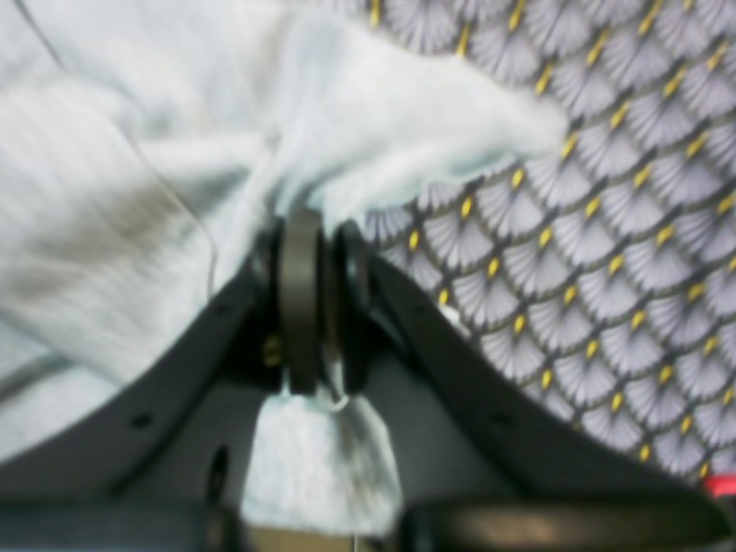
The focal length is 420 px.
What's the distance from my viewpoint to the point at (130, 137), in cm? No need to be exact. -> Approx. 12 cm
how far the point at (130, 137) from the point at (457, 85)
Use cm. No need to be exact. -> Approx. 10 cm
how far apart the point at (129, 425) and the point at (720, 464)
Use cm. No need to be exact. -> Approx. 29 cm
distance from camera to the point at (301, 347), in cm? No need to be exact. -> Approx. 9 cm
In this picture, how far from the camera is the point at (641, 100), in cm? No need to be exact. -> Approx. 19 cm
